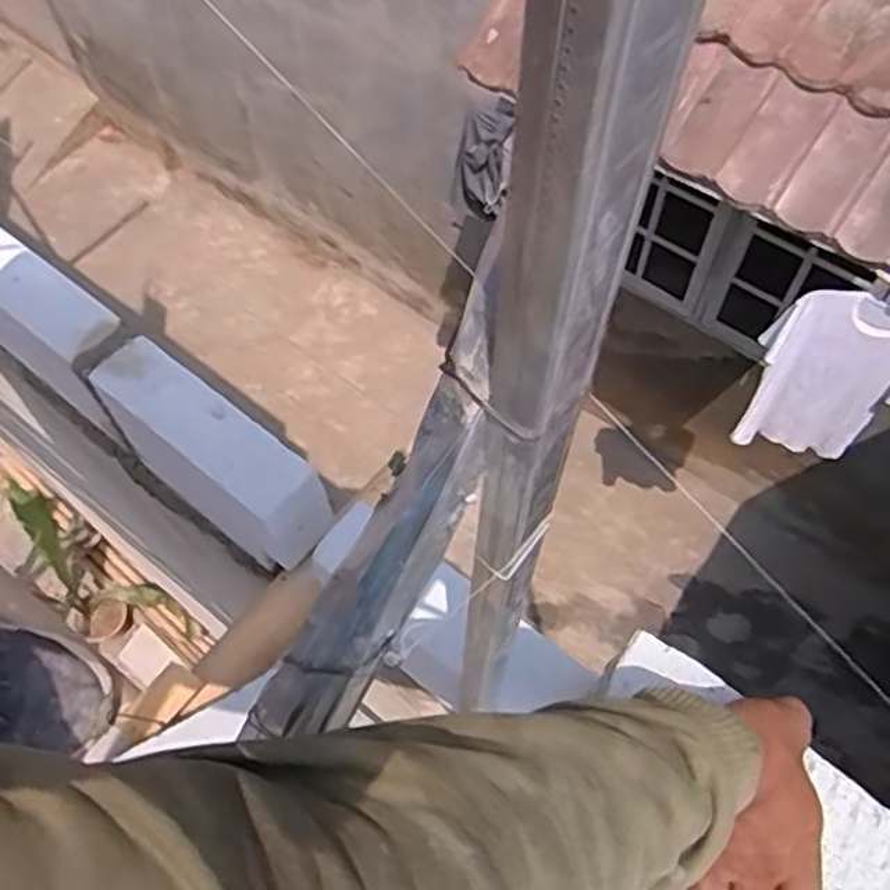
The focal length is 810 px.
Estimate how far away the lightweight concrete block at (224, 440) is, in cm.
88.7
